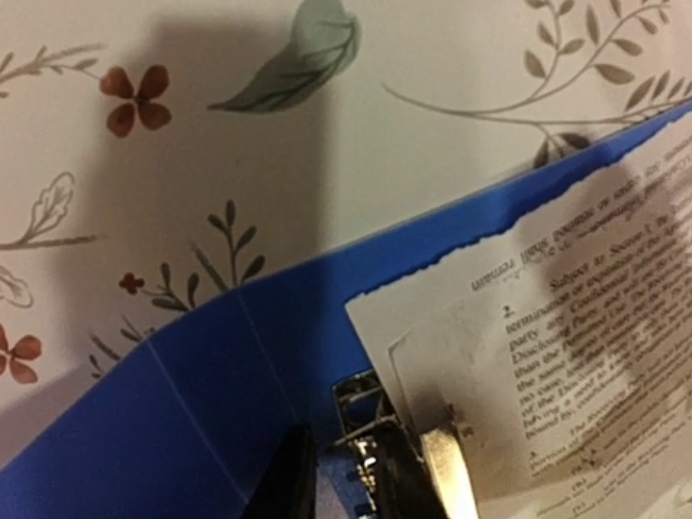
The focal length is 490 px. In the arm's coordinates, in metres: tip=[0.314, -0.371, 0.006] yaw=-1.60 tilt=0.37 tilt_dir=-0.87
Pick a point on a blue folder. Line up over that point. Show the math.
Blue folder: at (158, 458)
Where the gripper would land: (341, 440)
Offset right in the picture ~ -0.038 m
Offset up in the picture ~ 0.001 m
Picture right, in the arm's axes = (cos(yaw), sin(yaw)) = (cos(-1.60), sin(-1.60)) = (-0.029, -1.000)
Picture up, in the arm's axes = (-sin(yaw), cos(yaw)) = (1.000, -0.029)
Move = offset right * picture right + offset up * picture up = -0.038 * (-0.029, -1.000) + 0.001 * (1.000, -0.029) = (0.002, 0.038) m
Goal = tip + move = (0.314, -0.371) + (0.002, 0.038) = (0.316, -0.333) m
Distance to move = sqrt(0.002**2 + 0.038**2) = 0.038 m
Already lined up (within 0.02 m)? 0.038 >= 0.02, so no
